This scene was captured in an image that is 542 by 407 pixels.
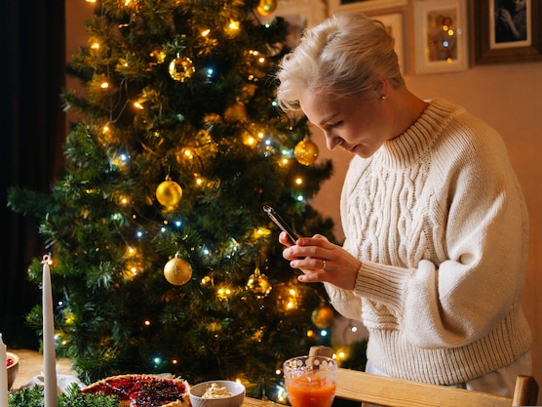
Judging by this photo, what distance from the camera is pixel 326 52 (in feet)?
4.62

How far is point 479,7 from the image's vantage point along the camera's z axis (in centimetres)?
253

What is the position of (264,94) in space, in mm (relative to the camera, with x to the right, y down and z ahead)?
(-20, -350, 2234)

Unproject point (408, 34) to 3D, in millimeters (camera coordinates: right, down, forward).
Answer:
(547, -669, 2764)

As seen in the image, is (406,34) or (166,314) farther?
(406,34)

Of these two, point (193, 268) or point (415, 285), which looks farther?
point (193, 268)

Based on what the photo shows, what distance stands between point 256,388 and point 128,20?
4.02 ft

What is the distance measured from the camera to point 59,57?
9.79 feet

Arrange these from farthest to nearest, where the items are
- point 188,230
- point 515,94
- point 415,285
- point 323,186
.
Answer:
point 323,186
point 515,94
point 188,230
point 415,285

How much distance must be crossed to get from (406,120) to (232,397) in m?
0.70

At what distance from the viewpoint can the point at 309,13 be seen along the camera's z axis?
3.02 metres

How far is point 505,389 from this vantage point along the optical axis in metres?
1.45

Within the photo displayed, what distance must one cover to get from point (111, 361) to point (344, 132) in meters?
1.07

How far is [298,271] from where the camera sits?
90.0 inches

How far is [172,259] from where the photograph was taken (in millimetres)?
2009

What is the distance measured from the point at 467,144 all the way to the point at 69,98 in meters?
1.35

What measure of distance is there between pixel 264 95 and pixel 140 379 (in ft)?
3.76

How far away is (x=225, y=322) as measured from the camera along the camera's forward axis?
210 centimetres

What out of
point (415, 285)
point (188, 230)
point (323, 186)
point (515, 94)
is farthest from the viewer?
point (323, 186)

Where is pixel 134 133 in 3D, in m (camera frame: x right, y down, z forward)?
(-0.43, -0.22, 2.19)

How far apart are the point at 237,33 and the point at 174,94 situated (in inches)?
11.0

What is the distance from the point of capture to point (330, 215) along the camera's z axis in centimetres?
306

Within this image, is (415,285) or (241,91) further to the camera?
(241,91)
